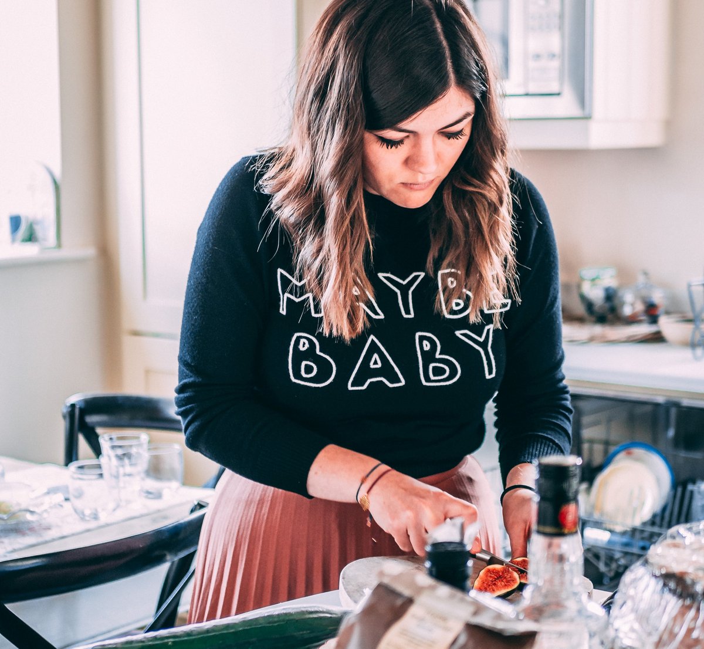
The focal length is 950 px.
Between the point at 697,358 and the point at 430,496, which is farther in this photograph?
the point at 697,358

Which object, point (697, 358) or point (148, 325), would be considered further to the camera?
point (148, 325)

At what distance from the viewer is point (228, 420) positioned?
123 centimetres

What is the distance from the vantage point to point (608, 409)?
92.4 inches

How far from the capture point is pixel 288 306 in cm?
128

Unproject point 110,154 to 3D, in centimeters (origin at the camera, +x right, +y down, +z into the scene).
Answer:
(-76, -54, 301)

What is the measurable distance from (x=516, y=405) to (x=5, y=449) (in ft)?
5.98

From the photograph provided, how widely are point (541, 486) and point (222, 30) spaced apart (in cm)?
236

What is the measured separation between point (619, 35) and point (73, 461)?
1.71 meters

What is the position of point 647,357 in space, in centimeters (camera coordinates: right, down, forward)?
(73, 8, 235)

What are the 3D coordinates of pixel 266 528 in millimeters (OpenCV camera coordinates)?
(-114, 271, 1271)

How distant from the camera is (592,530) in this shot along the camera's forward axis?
2270 millimetres

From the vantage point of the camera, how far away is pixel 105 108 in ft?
9.78

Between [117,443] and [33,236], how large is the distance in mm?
1292

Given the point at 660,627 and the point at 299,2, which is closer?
the point at 660,627

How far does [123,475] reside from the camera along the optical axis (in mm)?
1850

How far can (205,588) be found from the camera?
1312 millimetres

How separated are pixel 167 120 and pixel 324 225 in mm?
1729

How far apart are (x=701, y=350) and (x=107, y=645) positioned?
1999mm

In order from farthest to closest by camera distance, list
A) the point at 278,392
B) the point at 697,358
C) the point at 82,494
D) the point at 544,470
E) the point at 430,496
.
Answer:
the point at 697,358 > the point at 82,494 > the point at 278,392 > the point at 430,496 > the point at 544,470

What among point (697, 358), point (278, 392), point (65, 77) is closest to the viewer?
point (278, 392)

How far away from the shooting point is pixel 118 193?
301 centimetres

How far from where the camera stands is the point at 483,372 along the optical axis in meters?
1.33
